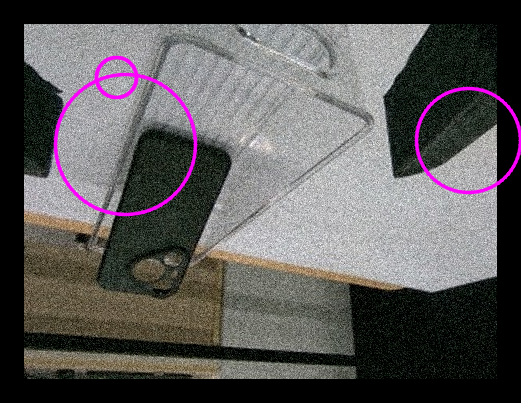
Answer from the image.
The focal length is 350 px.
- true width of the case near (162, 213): 8 centimetres
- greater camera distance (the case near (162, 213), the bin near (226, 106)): The case
